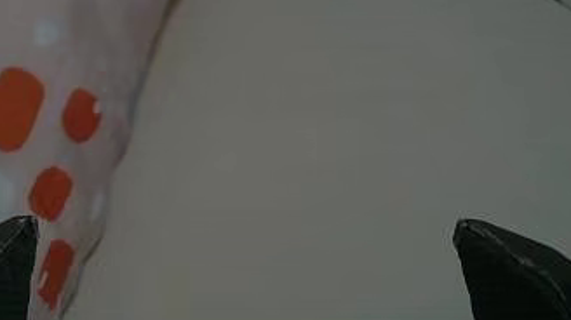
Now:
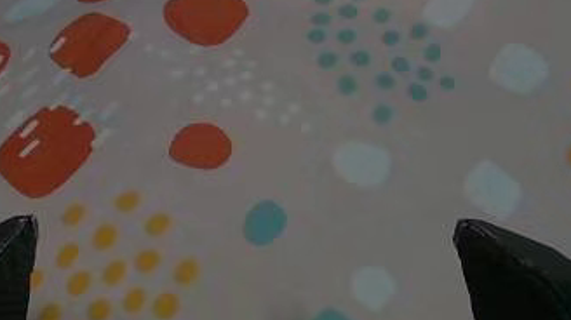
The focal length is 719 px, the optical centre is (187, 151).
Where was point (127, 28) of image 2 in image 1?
out of view
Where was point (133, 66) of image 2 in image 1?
out of view
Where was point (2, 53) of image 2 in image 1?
out of view
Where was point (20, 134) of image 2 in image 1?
out of view
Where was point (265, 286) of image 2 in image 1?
out of view
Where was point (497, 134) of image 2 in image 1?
out of view
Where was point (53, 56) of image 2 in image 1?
out of view
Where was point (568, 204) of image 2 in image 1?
out of view
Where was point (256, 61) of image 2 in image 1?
out of view
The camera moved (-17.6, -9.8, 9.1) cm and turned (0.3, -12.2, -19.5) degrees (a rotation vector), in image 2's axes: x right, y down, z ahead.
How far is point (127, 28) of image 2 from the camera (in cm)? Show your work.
Same point in image 1: out of view, so can't triangulate
Depth by eye ≈ 27.8 cm
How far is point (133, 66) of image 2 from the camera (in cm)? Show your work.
Same point in image 1: out of view, so can't triangulate
Depth by eye ≈ 26.7 cm
